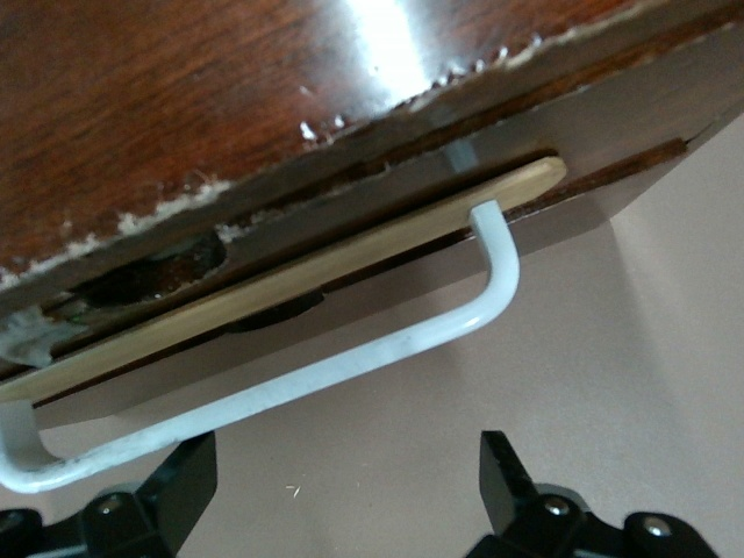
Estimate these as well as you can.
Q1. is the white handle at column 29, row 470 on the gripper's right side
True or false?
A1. false

